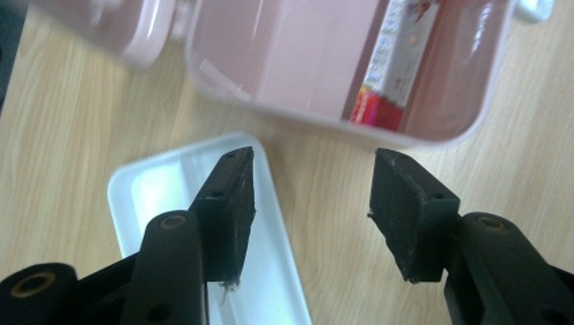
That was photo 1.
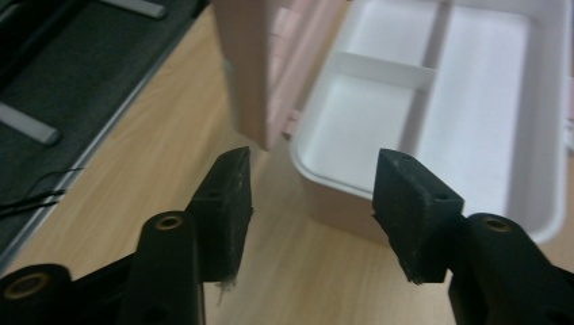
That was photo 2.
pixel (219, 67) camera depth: 41cm.
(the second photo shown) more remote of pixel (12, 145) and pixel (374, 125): Pixel (12, 145).
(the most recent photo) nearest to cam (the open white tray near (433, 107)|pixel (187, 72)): The open white tray near (433, 107).
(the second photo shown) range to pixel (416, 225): 8cm.
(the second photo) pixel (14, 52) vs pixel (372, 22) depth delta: 115cm.
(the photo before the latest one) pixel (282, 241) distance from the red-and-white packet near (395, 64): 20cm.
